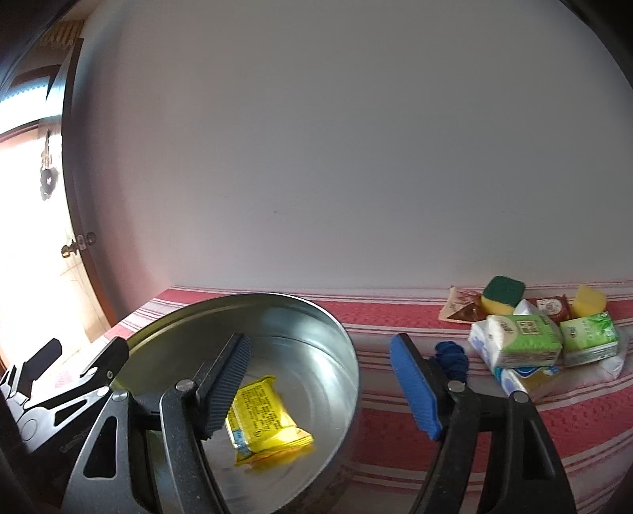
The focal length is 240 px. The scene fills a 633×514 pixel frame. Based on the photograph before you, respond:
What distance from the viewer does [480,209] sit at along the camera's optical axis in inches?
10.19

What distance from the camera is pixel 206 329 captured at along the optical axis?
272mm

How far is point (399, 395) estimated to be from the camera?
185 mm

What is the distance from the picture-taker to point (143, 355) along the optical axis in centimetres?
22.7

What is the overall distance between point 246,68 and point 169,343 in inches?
16.23

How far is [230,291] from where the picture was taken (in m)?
0.471

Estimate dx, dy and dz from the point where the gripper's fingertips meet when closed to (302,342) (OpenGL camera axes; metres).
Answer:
(-0.019, -0.037, -0.108)

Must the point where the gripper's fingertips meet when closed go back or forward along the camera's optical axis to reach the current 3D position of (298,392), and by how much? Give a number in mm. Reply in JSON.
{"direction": "forward", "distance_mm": 78}

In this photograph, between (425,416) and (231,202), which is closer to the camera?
(425,416)

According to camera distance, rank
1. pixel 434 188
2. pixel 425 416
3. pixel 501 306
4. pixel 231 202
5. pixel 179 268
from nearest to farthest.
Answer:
pixel 425 416
pixel 501 306
pixel 434 188
pixel 231 202
pixel 179 268

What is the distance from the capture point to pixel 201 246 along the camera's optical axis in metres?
0.466

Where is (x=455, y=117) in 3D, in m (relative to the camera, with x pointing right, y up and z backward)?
(0.164, 0.183, -0.221)

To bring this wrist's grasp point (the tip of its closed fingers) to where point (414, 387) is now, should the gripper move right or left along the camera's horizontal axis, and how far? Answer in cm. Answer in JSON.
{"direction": "right", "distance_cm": 3.4}

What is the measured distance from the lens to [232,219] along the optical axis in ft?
1.339

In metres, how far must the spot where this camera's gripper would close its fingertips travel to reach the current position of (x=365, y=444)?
0.105

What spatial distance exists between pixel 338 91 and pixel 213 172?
0.254m

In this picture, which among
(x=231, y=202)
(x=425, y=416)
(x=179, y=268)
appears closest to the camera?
(x=425, y=416)

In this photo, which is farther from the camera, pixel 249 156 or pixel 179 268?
pixel 179 268

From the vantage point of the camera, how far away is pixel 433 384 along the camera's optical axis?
2.82 inches

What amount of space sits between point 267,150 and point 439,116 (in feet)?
0.805

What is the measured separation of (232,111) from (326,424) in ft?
1.416

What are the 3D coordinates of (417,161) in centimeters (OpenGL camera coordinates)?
(12.0, 13.3, -26.6)

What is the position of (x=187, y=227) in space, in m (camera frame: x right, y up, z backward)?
(-0.282, 0.087, -0.461)

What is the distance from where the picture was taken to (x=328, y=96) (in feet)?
0.867

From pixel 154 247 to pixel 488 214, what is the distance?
2.332 ft

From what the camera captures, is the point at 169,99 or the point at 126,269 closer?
the point at 169,99

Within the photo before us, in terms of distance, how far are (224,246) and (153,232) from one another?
258mm
